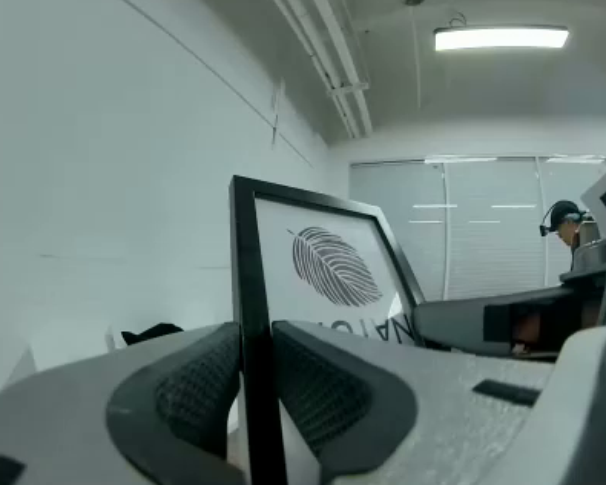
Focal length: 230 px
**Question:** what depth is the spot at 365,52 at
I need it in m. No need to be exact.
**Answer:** 2.33 m

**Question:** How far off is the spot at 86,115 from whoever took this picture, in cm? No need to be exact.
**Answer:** 51 cm

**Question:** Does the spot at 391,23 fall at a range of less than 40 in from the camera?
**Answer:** no

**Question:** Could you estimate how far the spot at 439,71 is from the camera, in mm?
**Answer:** 2346 mm

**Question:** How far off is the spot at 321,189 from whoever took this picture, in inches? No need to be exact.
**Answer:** 105 in

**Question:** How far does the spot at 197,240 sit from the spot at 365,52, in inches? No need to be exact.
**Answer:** 116 in

